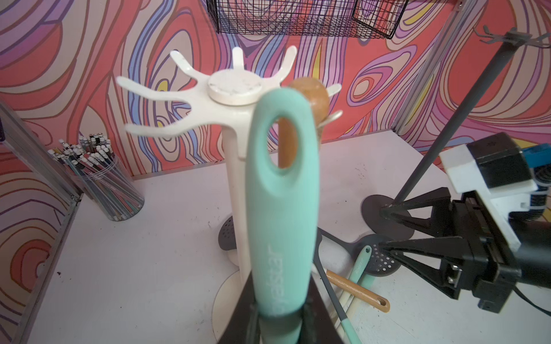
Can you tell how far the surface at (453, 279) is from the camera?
19.2 centimetres.

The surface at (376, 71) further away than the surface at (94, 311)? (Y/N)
Y.

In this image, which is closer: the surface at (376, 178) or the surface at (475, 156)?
The surface at (475, 156).

